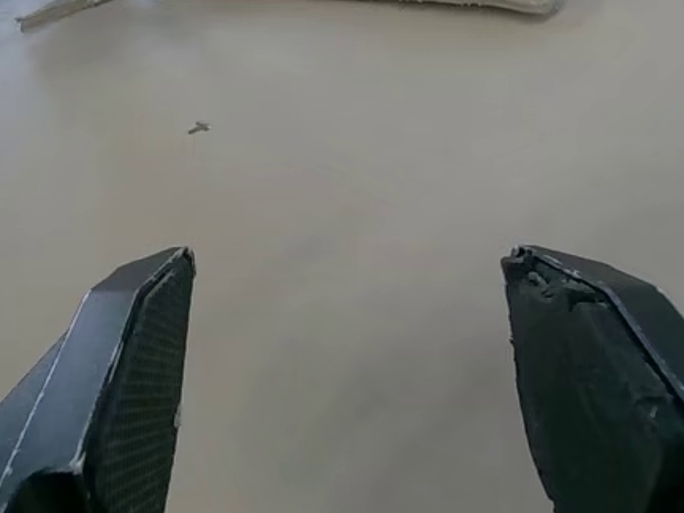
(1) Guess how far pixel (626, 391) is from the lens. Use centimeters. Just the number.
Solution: 6.8
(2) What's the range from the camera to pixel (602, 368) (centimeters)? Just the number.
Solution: 7.2
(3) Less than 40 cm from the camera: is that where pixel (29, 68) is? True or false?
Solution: True.
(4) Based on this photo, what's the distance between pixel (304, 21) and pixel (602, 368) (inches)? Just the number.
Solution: 8.3
